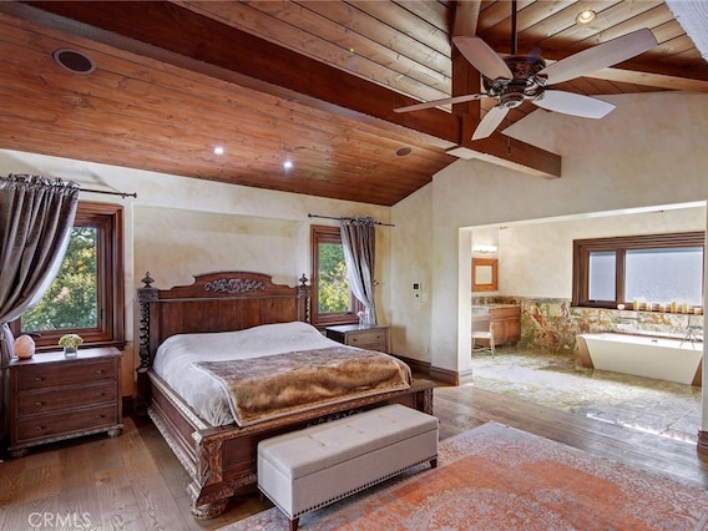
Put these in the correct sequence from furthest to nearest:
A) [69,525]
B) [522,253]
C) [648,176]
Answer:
[522,253], [648,176], [69,525]

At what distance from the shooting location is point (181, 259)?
4.90 m

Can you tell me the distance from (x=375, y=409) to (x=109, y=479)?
207 cm

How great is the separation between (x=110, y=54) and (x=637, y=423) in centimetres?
571

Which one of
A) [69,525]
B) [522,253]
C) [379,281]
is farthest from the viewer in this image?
[522,253]

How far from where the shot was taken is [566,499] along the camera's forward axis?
2685 mm

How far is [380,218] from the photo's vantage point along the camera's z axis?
21.7ft

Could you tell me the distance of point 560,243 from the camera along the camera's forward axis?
7.55 m

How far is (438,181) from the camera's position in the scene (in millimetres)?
5762

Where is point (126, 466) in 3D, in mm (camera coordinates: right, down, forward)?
(-1798, 1596, 3256)

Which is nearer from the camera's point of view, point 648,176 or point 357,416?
point 357,416

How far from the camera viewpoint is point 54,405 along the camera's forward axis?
3585 millimetres

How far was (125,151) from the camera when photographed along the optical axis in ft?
13.5

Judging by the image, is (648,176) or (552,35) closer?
(552,35)

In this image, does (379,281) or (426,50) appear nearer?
(426,50)

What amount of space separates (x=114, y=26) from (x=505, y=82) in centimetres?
196

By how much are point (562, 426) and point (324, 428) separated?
2.55 meters

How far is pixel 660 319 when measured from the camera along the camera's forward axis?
244 inches

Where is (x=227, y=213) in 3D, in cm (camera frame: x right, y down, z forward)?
(-159, -66, 515)

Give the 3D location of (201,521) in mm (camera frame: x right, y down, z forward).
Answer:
(-958, 1613, 2568)

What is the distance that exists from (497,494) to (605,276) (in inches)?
225

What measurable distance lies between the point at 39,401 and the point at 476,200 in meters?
5.06

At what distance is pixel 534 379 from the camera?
222 inches
